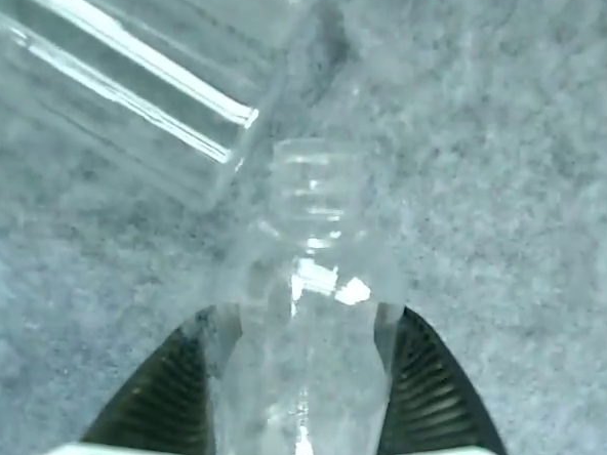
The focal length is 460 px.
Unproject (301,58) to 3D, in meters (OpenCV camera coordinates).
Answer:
(0.000, -0.048, 0.131)

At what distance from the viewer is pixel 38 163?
0.446 feet

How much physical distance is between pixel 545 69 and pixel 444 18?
0.034 meters

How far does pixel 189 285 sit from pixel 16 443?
3.19 inches

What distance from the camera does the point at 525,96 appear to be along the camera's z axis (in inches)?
5.32

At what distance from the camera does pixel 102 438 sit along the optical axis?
0.258 feet

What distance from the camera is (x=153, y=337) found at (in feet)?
0.487

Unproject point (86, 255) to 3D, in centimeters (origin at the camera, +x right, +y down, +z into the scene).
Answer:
(-6.5, 0.9, 14.2)

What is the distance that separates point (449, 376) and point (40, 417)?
13.4 centimetres

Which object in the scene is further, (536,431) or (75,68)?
(536,431)

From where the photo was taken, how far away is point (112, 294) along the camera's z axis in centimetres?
14.5

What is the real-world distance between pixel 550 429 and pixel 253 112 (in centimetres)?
14.9

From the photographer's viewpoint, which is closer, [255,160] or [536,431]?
[255,160]

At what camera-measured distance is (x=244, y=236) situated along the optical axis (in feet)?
0.455

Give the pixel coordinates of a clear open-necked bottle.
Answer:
(307, 251)

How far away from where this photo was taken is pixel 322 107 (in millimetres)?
134

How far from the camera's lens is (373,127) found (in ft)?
0.446
